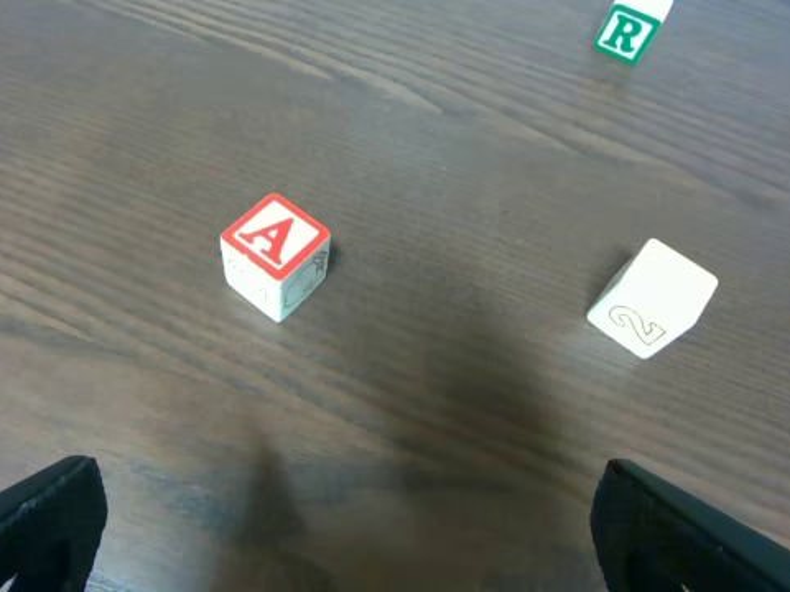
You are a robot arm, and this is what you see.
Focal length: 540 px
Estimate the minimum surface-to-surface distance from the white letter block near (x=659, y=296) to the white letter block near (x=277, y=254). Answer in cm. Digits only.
11.0
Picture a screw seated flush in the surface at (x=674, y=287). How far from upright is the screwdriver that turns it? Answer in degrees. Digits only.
5
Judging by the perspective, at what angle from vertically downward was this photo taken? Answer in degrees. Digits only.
33
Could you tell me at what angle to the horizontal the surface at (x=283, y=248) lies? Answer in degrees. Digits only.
1
